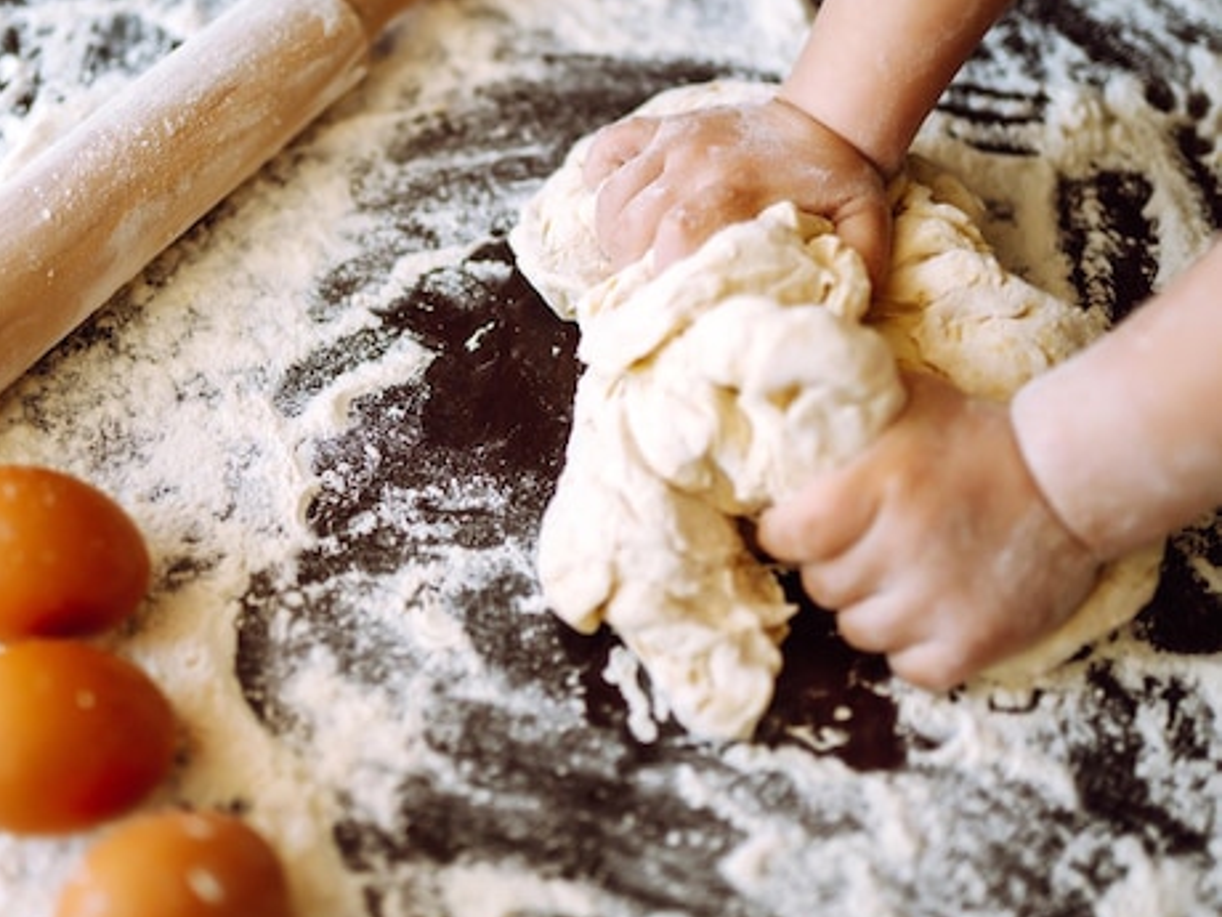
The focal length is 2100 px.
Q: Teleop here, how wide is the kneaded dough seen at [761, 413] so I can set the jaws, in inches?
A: 6.5 in
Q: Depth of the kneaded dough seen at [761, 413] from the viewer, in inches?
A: 19.3 in
